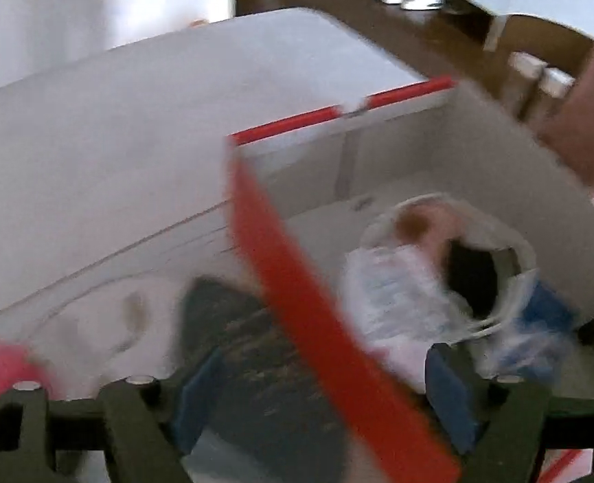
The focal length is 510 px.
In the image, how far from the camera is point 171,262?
0.40m

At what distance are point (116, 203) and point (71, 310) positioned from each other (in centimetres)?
10.9

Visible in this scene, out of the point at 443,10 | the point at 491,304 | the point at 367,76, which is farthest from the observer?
the point at 443,10

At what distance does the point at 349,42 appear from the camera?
0.61 m

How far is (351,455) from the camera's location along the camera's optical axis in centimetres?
31.4

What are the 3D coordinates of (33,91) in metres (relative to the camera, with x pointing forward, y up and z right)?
(0.511, 0.168, -0.301)

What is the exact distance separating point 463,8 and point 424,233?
88.58 inches

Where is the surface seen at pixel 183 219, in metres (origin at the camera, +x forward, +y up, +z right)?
(0.423, 0.018, -0.095)

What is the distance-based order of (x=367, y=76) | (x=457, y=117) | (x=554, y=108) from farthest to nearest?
(x=554, y=108)
(x=367, y=76)
(x=457, y=117)

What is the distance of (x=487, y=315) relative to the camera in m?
0.29

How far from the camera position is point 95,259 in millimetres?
389

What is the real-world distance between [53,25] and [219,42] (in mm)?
778

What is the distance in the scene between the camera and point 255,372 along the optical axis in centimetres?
34.6

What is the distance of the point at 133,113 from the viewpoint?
49.8cm

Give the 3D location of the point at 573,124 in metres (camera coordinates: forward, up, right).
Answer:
(0.702, 0.183, 0.428)

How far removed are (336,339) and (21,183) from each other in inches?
13.21

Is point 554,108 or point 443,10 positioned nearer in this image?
point 554,108

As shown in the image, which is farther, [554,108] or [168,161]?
[554,108]

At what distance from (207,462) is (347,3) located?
2355 millimetres

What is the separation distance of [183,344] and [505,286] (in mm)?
221

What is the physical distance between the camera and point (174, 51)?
0.57m

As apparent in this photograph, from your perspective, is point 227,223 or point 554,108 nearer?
point 227,223

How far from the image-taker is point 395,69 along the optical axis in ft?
1.93
